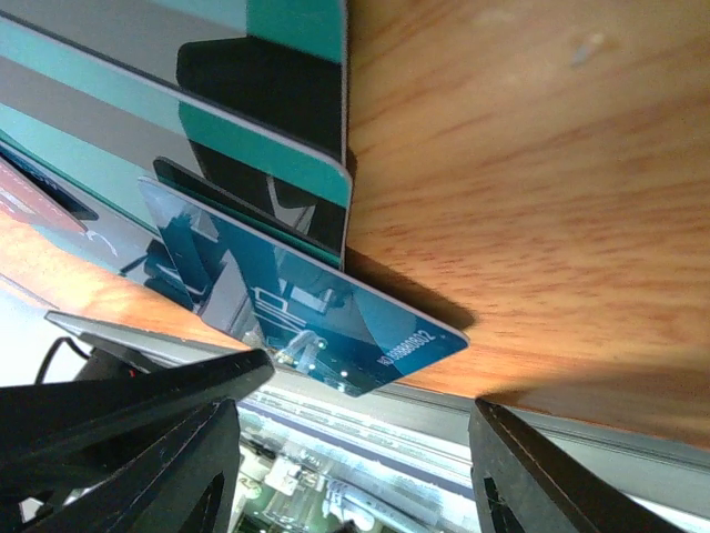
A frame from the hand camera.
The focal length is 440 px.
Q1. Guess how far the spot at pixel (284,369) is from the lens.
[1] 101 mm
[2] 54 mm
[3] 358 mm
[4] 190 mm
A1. 4

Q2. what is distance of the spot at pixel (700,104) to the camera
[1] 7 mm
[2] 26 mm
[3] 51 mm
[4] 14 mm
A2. 2

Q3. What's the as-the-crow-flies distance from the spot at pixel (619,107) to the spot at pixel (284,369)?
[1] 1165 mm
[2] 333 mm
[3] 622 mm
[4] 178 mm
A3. 4

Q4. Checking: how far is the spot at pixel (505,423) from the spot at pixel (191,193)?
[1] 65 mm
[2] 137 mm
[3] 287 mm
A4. 1

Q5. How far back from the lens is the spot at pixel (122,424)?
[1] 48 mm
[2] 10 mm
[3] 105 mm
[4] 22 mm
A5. 3

